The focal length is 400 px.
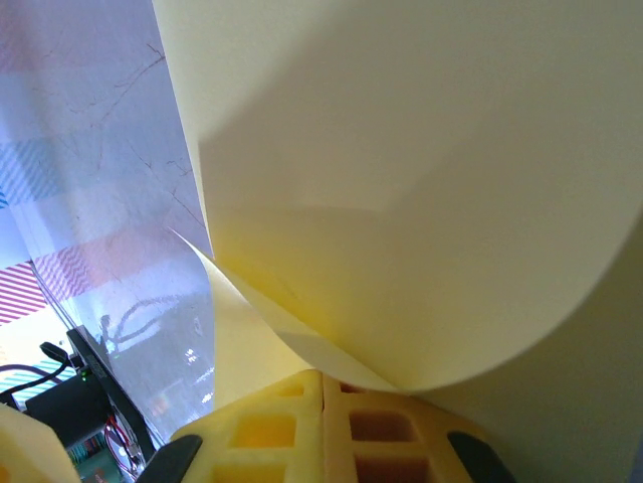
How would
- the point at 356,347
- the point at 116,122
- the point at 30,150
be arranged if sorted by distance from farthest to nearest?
the point at 30,150
the point at 116,122
the point at 356,347

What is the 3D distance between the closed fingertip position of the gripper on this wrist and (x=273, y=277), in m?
0.03

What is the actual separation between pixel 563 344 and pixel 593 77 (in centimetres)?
3.2

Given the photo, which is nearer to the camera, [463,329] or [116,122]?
[463,329]

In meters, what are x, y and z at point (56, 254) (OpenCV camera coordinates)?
(-0.228, 0.010, 0.342)

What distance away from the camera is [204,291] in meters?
0.13

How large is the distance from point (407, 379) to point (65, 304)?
455 mm

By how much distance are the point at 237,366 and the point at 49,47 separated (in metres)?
0.15

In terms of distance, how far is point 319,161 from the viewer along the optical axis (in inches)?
2.75

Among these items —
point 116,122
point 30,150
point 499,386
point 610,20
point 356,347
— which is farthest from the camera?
point 30,150

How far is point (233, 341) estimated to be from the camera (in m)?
0.12

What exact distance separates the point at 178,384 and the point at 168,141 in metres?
0.14

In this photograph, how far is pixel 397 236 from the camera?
63 mm

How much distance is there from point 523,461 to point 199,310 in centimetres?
10.9

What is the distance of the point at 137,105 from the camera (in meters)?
0.12

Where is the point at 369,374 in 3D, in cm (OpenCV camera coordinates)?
(1.0, 2.6, 7.9)

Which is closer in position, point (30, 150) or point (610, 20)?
point (610, 20)

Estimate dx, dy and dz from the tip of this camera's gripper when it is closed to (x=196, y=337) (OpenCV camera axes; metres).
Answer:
(-0.048, 0.001, 0.059)

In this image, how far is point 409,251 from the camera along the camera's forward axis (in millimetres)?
63

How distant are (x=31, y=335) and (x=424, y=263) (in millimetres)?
773

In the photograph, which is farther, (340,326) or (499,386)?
(340,326)

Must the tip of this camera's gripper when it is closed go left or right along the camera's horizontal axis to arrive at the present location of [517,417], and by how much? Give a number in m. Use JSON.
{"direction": "right", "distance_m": 0.029}

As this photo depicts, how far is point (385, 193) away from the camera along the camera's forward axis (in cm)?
6.2

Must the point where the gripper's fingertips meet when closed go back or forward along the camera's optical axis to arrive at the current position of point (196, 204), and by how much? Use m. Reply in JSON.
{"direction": "forward", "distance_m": 0.019}

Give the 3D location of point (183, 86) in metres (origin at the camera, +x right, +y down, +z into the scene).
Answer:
(-0.032, -0.037, 0.093)

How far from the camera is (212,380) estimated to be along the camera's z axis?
0.16 meters

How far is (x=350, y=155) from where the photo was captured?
64mm
